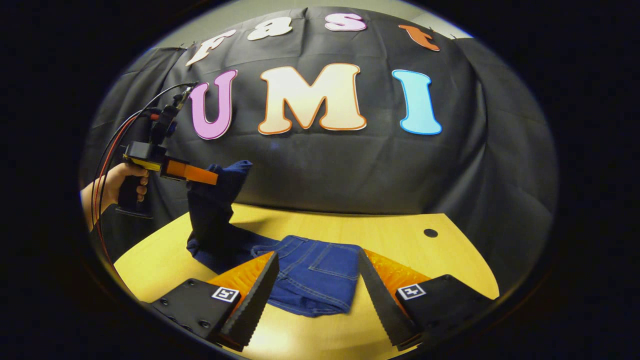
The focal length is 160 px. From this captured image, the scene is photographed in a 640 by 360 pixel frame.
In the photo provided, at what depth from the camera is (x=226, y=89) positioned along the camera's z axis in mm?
440

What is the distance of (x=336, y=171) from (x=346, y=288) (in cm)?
40.3

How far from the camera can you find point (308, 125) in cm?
49.2

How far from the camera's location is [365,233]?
0.484 m

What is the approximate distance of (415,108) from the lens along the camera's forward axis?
0.427 meters

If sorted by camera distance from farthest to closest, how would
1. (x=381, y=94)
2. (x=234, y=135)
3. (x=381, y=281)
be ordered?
(x=234, y=135), (x=381, y=94), (x=381, y=281)

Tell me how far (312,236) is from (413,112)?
58.8 centimetres

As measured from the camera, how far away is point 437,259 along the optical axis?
12.12 inches

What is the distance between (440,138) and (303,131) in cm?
50.1

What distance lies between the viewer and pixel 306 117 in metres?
0.484

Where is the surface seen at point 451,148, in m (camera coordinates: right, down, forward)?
(0.513, -0.156, 0.450)

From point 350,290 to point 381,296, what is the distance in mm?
233

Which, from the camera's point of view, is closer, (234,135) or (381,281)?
(381,281)

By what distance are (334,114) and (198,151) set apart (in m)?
0.616

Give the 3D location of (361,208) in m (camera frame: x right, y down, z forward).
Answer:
(0.157, 0.104, 0.581)

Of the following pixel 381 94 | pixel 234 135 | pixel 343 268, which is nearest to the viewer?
pixel 343 268

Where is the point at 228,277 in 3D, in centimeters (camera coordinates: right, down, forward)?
(-6.8, 7.8, 8.3)

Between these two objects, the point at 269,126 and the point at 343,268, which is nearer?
the point at 343,268

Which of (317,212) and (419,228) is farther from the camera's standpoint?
(317,212)

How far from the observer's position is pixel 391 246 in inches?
15.98

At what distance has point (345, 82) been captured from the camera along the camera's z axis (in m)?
0.438

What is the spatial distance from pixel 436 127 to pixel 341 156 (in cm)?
38.5

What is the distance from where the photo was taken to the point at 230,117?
0.487 metres
